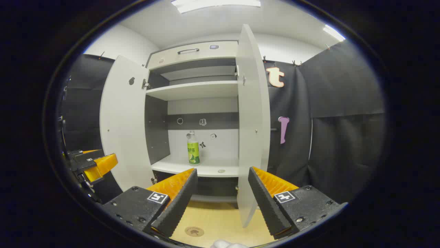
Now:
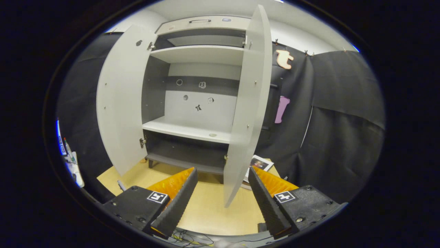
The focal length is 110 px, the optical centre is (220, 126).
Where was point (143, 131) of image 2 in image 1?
[153, 171]
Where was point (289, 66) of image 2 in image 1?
[282, 83]
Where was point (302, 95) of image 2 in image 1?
[300, 110]
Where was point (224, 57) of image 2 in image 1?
[219, 91]
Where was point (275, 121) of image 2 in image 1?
[280, 142]
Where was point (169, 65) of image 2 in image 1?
[167, 103]
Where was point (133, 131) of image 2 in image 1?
[143, 169]
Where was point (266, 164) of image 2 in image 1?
hidden
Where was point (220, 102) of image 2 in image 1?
[223, 137]
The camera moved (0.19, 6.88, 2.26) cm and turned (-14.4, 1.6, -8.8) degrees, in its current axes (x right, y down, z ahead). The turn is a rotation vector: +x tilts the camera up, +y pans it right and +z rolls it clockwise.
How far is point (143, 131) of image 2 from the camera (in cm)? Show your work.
Same point in image 1: (153, 171)
Lens distortion: too large to triangulate
Depth: about 52.1 cm
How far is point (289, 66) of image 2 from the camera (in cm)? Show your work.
Same point in image 1: (282, 83)
Lens distortion: too large to triangulate
Depth: about 76.2 cm
